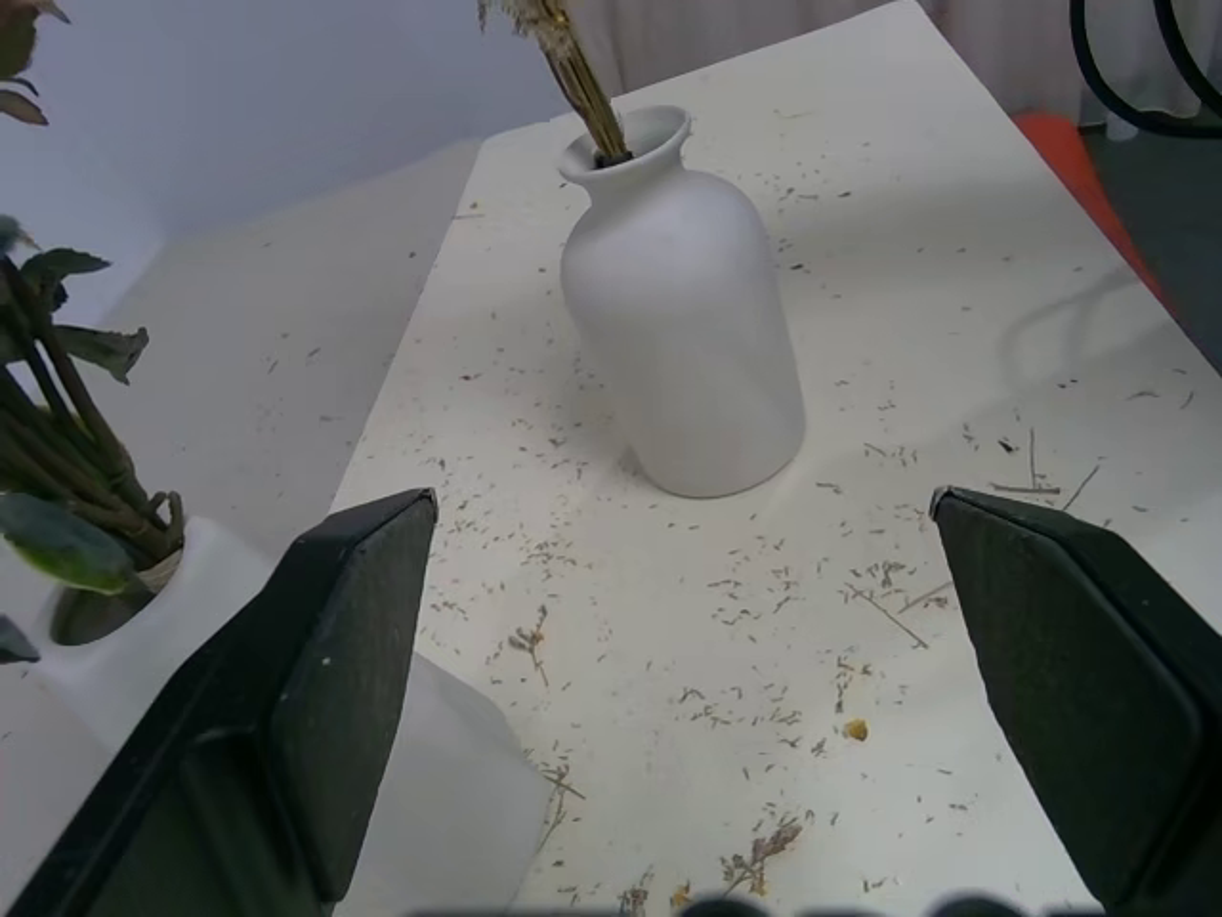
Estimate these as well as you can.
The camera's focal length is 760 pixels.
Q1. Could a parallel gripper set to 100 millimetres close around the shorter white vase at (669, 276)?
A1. Yes

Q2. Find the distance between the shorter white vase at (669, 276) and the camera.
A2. Approx. 9.3 inches

